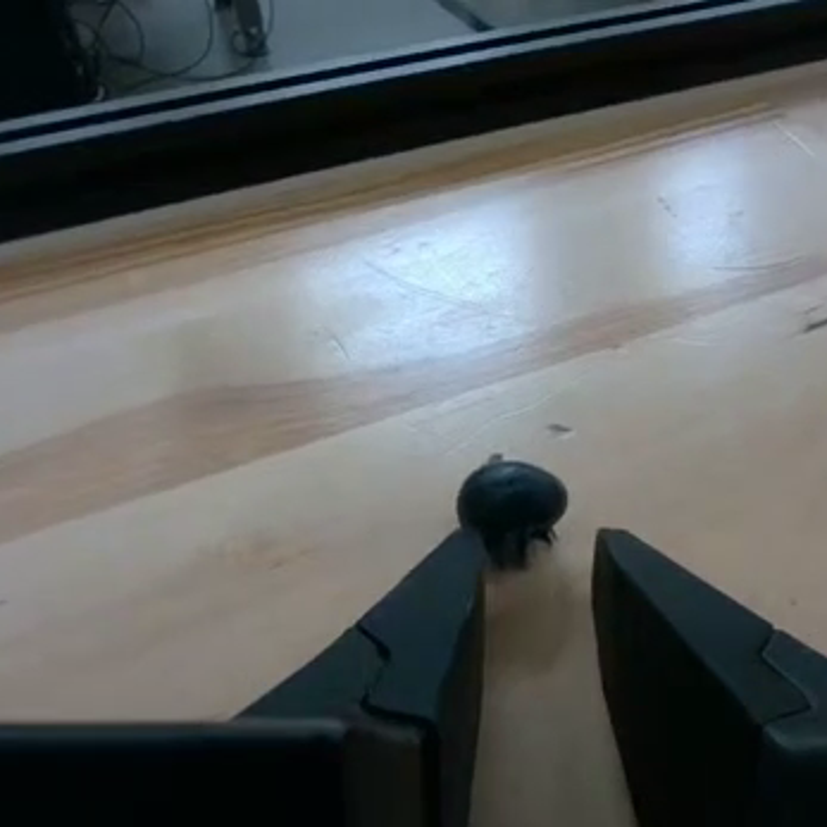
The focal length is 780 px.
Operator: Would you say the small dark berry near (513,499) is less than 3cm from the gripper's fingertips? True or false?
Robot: true
